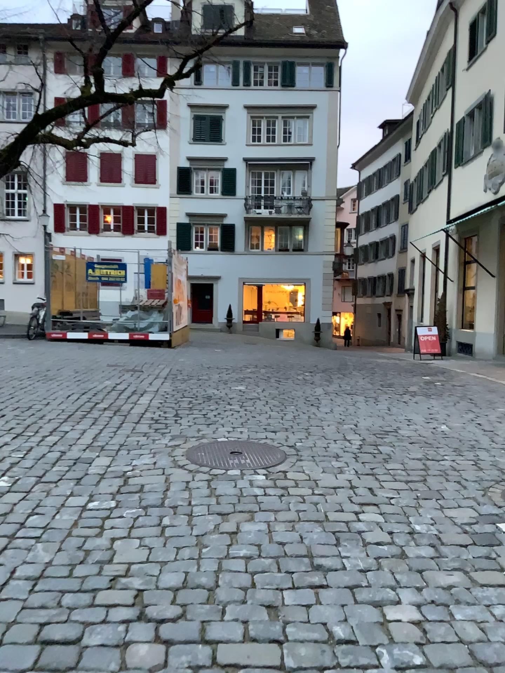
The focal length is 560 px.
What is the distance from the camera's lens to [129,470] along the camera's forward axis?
12.7 ft

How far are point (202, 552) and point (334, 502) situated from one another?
978 millimetres

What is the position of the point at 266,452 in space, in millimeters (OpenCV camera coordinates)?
(110, 956, 4348)

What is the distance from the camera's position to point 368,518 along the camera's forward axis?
3.15 metres

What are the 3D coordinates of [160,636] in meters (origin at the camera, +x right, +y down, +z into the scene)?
(-0.34, 1.14, 2.08)

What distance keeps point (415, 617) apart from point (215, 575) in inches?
33.9

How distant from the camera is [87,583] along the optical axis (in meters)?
2.43

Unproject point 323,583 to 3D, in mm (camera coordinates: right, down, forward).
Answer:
(316, 1117, 2457)

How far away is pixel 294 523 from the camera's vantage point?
10.0 feet

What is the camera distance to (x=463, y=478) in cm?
385

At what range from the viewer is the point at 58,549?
8.95 feet

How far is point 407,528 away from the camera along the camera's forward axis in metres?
3.03

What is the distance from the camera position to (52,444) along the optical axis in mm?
4383

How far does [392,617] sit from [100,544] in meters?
1.43

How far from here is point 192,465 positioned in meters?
4.02
